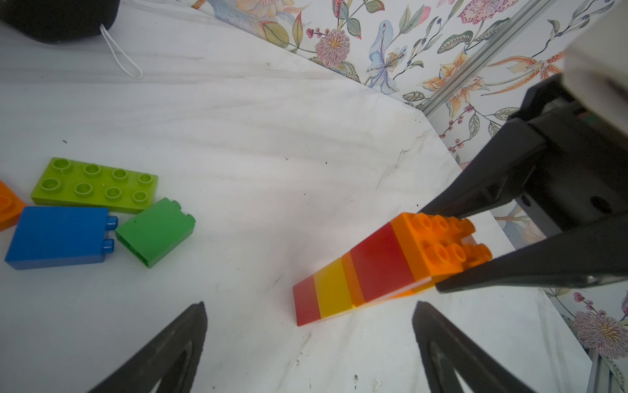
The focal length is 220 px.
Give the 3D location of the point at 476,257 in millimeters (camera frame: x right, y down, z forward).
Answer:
(86, 32, 115)

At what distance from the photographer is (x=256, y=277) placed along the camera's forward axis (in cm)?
19.5

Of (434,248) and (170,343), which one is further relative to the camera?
(434,248)

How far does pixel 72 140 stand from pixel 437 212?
27.0cm

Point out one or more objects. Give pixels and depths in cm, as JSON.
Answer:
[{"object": "green brick", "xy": [154, 231], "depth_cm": 15.9}, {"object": "lime plate", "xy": [95, 184], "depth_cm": 15.9}, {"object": "blue brick", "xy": [57, 236], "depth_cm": 13.1}]

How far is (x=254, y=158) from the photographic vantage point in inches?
10.40

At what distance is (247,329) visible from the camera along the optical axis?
0.562 feet

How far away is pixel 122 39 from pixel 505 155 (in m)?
0.372

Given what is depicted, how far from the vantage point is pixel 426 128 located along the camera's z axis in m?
0.695

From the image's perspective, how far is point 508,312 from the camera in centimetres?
38.9

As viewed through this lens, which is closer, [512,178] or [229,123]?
[512,178]

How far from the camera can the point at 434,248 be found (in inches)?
3.76

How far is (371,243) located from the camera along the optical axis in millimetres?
121

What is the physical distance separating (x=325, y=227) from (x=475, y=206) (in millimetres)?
157

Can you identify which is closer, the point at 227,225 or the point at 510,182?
the point at 510,182

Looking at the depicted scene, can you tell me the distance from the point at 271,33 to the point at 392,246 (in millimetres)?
506

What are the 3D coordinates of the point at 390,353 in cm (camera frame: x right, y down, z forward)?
(8.1, 15.6, 22.5)

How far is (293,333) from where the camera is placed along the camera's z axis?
0.613 ft
